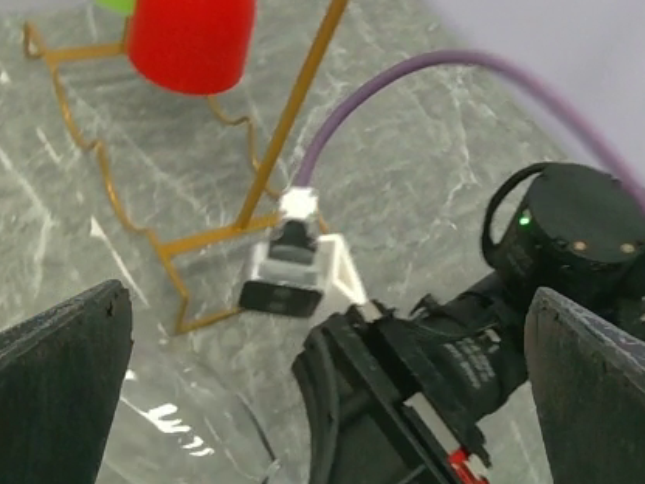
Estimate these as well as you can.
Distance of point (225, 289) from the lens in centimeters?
The depth is 59.1 centimetres.

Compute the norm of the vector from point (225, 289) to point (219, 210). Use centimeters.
8.8 centimetres

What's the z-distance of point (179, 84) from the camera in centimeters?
Around 45.2 centimetres.

